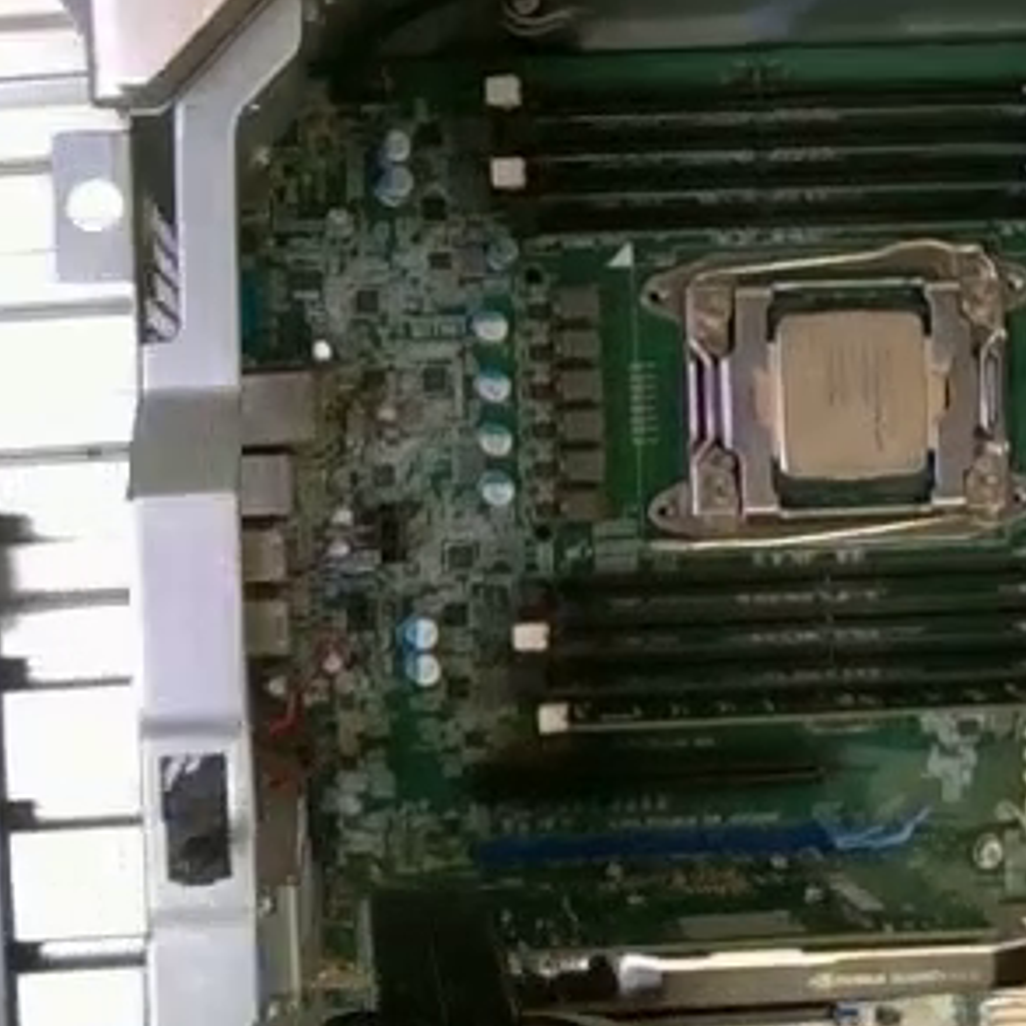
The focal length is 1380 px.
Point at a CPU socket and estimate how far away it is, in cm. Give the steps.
Pixel: (842, 393)
Edges: (687, 399), (1002, 388)
Size in the image = sqrt((1002 - 687)**2 + (399 - 388)**2) = 315 px
Physical size ~ 8.2 cm
Distance = focal length * physical size / size in the image = 1380 * 8.2 / 315 = 35.9 cm
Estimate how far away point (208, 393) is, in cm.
22.2
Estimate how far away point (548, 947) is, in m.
0.290
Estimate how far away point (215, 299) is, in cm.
22.3
